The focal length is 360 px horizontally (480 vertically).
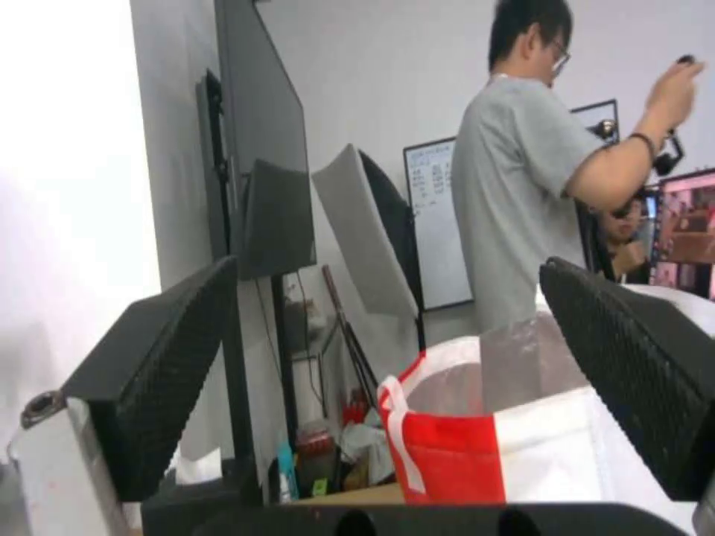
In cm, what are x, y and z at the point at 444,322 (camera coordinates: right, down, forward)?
(67.1, 33.6, 288.8)

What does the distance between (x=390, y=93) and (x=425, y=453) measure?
2.869m

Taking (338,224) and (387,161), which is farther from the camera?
(387,161)

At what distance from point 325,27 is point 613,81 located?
2.259 m

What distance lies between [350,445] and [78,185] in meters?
1.634

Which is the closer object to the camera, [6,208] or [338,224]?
[6,208]

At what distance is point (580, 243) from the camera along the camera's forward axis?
943 millimetres

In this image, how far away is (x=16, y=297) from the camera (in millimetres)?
824

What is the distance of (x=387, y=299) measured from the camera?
1920 millimetres

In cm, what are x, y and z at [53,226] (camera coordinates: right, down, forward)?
(-70.8, -6.9, 81.9)

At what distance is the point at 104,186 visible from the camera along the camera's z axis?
814mm

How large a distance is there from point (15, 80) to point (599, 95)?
3.288 m

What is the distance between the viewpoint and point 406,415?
0.360m

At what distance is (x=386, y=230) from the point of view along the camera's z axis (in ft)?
5.672

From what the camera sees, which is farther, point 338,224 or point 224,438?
point 338,224

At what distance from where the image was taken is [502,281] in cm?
97.8

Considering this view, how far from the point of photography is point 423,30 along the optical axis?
115.37 inches
